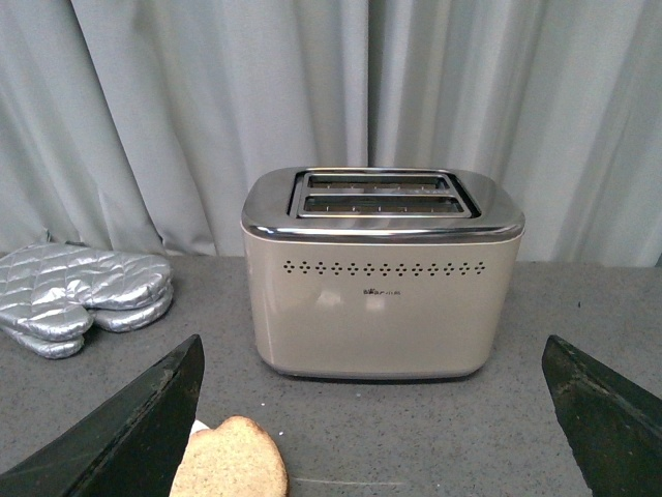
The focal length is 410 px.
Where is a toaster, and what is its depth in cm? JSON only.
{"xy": [380, 268], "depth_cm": 34.1}
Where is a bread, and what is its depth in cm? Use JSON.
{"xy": [233, 460], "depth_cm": 32.2}
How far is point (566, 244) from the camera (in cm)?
63.0
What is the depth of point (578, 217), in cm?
61.0
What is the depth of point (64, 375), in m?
0.44
